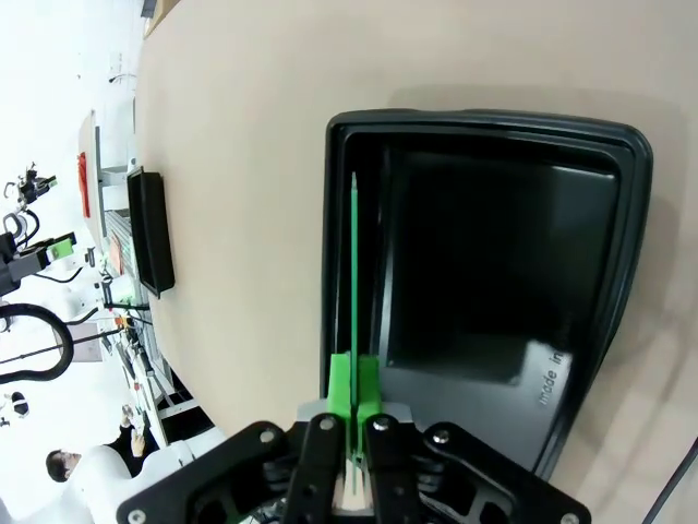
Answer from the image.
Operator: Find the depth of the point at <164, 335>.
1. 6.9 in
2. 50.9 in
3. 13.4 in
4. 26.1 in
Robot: 4
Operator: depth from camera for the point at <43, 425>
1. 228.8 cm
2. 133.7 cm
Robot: 1
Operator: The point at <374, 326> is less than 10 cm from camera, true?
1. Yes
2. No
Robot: 2
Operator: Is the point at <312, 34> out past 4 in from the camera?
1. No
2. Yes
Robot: 2
